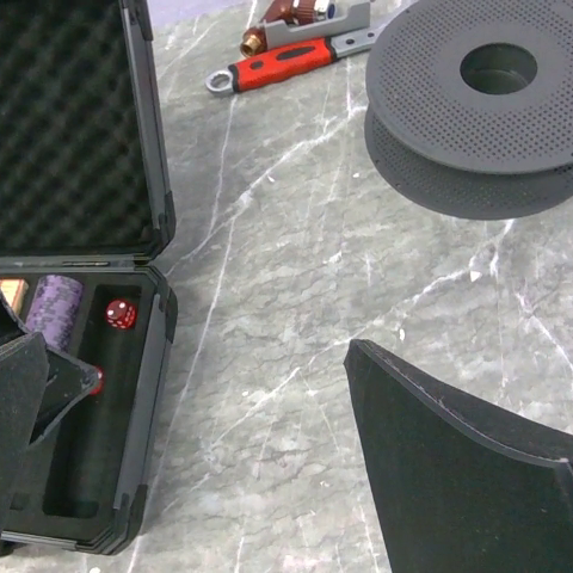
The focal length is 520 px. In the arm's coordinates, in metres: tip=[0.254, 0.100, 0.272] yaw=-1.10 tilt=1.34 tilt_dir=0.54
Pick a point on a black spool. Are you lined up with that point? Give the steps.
Black spool: at (510, 102)
Spot straight below the gripper: (304, 463)
Offset right in the image ≈ 0.181 m
Offset up in the image ≈ 0.247 m
Image right, in the arm's axes = (cos(yaw), sin(yaw)) = (cos(-1.10), sin(-1.10)) = (0.454, -0.891)
Image up, in the arm's axes = (-sin(yaw), cos(yaw)) = (0.891, 0.454)
Move = offset right · image right + offset up · image up = 0.181 · (0.454, -0.891) + 0.247 · (0.891, 0.454) = (0.302, -0.049) m
Goal = tip + move = (0.254, 0.100) + (0.302, -0.049) = (0.556, 0.051) m
Length of the move = √(0.302² + (-0.049)²) = 0.306 m
Lined up (within 0.02 m)? 0.306 ≥ 0.02, so no
